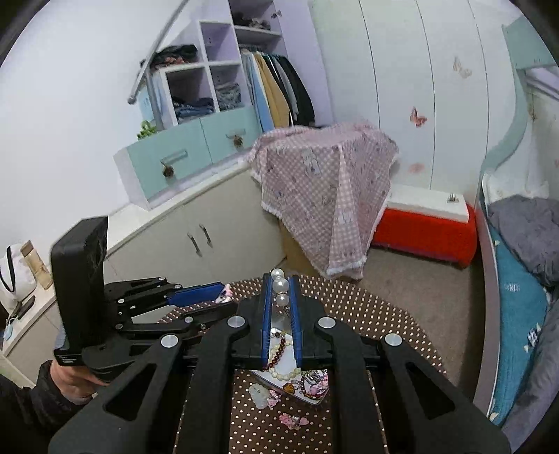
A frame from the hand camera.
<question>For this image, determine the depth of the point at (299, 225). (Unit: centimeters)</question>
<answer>112.9</answer>
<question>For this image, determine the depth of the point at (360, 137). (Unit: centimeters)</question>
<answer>93.8</answer>
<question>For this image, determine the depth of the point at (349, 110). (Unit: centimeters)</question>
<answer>130.0</answer>
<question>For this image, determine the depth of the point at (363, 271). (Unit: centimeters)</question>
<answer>127.7</answer>
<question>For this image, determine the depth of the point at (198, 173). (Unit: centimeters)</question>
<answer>94.2</answer>
